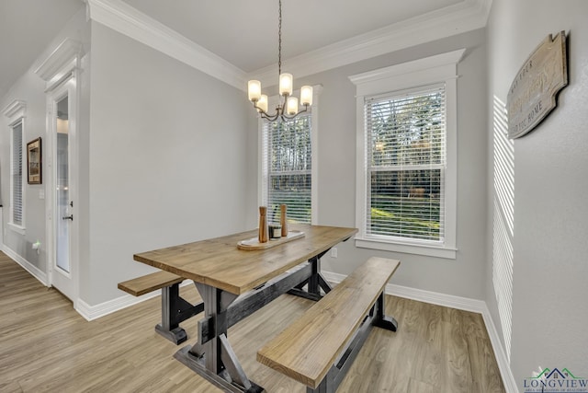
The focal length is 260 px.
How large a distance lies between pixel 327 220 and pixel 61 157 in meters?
3.21

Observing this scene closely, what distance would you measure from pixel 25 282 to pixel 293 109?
13.6 ft

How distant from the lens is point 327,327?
1315 mm

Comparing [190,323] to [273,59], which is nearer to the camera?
[190,323]

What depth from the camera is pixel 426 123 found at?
8.99ft

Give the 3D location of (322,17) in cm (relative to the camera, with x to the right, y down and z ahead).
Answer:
(29, -186, 266)

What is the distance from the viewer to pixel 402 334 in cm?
215

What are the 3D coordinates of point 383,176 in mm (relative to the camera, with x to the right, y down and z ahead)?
(1048, -237, 2994)

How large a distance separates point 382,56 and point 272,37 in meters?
1.31

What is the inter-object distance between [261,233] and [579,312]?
1.60m

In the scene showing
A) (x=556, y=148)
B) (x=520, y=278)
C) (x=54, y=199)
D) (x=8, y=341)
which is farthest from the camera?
(x=54, y=199)

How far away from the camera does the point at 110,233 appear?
2508 millimetres

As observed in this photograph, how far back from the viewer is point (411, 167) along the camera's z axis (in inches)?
111

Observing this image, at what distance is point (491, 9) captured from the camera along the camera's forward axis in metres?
2.23

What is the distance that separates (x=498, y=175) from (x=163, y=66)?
11.4ft

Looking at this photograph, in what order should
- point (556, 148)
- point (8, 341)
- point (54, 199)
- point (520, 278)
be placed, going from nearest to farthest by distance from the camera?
point (556, 148), point (520, 278), point (8, 341), point (54, 199)

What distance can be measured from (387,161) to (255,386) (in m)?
2.47

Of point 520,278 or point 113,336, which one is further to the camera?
point 113,336

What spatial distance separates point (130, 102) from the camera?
263 cm

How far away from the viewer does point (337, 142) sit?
10.7ft

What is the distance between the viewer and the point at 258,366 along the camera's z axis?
177 cm

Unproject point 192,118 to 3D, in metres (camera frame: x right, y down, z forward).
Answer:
(-1.29, -0.99, 3.25)

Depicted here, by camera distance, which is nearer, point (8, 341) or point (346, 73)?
point (8, 341)
